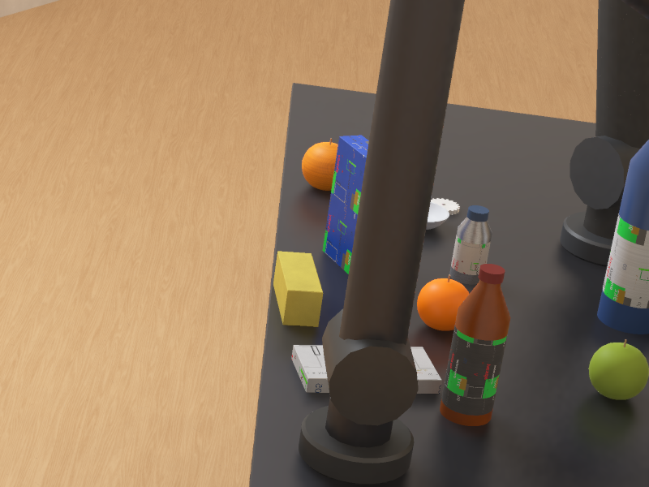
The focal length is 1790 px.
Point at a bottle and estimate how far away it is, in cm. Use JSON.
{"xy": [471, 246], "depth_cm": 253.7}
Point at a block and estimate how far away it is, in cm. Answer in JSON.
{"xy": [298, 289], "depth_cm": 234.4}
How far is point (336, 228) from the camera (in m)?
2.556
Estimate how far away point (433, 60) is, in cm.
184.0
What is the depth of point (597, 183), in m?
2.662
